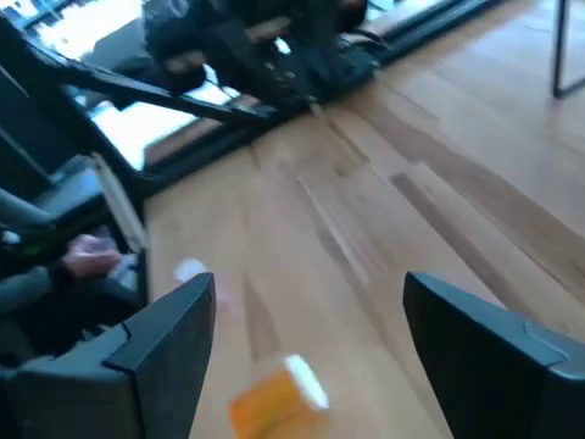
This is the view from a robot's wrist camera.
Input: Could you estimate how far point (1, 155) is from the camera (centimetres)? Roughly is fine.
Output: 226
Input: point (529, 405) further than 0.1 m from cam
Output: nope
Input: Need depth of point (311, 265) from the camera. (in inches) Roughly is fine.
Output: 16
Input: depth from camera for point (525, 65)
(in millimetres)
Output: 501
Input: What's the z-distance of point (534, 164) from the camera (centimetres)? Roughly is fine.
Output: 40
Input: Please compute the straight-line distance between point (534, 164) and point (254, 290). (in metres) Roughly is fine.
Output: 0.31
